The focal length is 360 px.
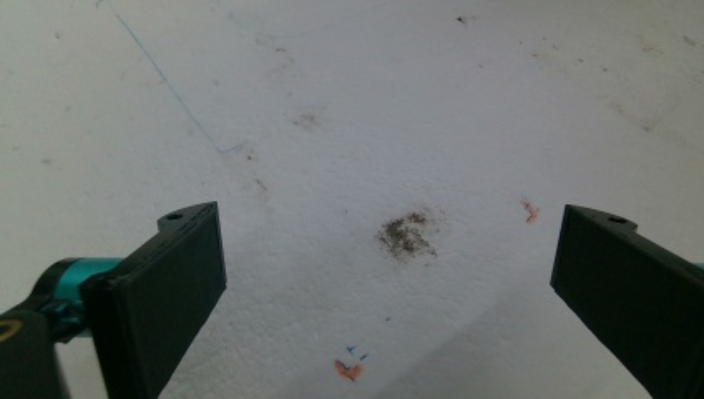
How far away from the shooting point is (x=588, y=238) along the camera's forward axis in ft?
0.275

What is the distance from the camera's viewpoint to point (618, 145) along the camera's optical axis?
0.176m

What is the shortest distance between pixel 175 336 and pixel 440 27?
0.219 metres

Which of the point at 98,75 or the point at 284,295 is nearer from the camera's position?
the point at 284,295

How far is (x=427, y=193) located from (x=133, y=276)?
0.117 metres

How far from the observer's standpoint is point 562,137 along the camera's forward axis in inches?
6.93

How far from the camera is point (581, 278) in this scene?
0.282 feet

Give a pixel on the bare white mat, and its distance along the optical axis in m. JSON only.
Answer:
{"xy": [349, 125], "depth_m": 0.171}

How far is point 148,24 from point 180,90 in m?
0.062

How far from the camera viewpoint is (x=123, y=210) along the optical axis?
139 millimetres

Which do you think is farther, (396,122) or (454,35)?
(454,35)

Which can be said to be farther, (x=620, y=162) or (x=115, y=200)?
(x=620, y=162)

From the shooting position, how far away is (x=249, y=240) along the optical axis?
136mm

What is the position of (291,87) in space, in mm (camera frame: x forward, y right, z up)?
(182, -30, 56)

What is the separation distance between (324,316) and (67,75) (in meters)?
0.174

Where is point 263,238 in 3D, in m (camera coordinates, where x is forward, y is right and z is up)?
(0.137, -0.033, -0.015)

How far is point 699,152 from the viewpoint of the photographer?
6.95 inches

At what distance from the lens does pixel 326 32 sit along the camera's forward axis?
8.25 inches
